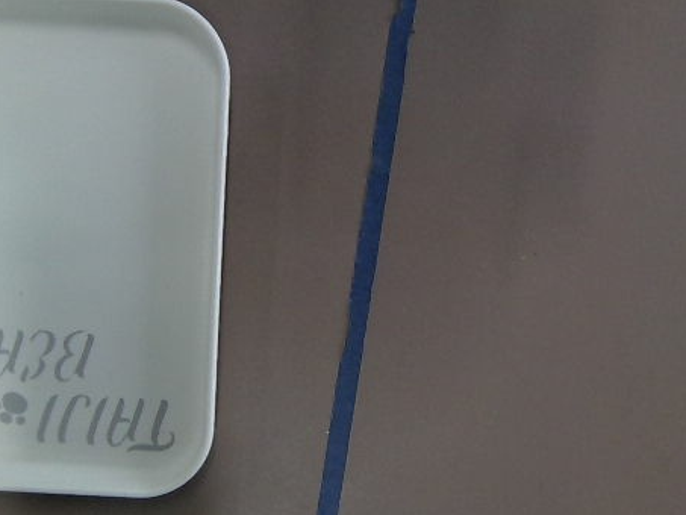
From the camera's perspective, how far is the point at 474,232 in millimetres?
331

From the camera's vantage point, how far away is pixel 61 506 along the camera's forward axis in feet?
1.091

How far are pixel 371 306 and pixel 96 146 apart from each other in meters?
0.146

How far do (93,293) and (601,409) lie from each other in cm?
25.0

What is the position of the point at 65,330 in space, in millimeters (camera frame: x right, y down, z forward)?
(-129, 34, 327)

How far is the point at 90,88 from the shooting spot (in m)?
0.322

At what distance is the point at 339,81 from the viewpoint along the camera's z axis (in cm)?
32.5

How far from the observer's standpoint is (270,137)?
0.326 meters

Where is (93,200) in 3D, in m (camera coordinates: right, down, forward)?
(-0.114, -0.026, 0.325)

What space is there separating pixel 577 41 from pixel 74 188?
242mm

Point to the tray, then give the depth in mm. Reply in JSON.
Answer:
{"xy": [67, 155], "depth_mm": 323}

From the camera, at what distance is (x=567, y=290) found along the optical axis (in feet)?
1.096

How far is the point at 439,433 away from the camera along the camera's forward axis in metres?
0.336

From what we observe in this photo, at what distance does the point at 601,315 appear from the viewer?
335 millimetres

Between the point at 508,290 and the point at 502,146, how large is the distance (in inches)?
2.68
